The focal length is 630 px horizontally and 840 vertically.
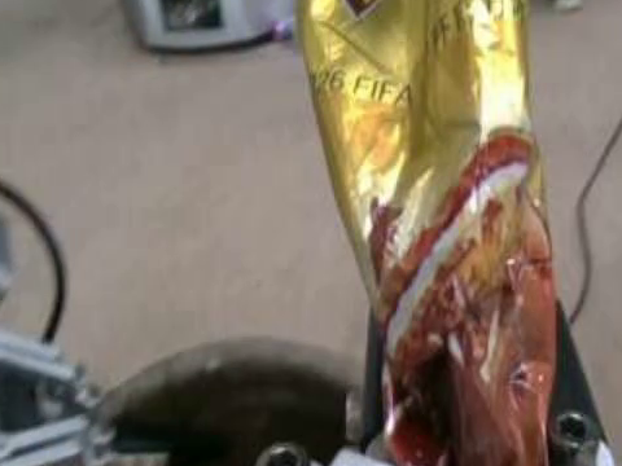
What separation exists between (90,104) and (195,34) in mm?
342

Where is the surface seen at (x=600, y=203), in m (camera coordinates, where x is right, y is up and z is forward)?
(0.530, 0.042, 1.092)

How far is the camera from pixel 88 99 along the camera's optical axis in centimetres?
169.1

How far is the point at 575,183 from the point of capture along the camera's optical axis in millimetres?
1149

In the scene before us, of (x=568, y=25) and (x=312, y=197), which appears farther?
(x=568, y=25)

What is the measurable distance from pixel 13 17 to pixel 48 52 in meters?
0.33

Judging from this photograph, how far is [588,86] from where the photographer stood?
1407 millimetres

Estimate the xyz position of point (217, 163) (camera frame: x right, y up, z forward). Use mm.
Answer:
(-189, 109, 1381)

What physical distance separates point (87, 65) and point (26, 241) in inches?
27.28

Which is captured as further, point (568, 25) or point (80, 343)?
point (568, 25)

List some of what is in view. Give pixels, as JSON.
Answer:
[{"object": "gold-and-red snack wrapper", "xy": [430, 139]}]

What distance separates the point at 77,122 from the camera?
160.5 centimetres

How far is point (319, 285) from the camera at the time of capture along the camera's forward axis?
105.7 centimetres

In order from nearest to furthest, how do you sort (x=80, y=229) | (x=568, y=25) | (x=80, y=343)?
(x=80, y=343) → (x=80, y=229) → (x=568, y=25)

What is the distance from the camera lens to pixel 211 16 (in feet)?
5.94

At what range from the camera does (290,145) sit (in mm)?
1392

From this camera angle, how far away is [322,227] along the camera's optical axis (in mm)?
1167

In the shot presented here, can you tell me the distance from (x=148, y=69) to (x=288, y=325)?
0.98 meters
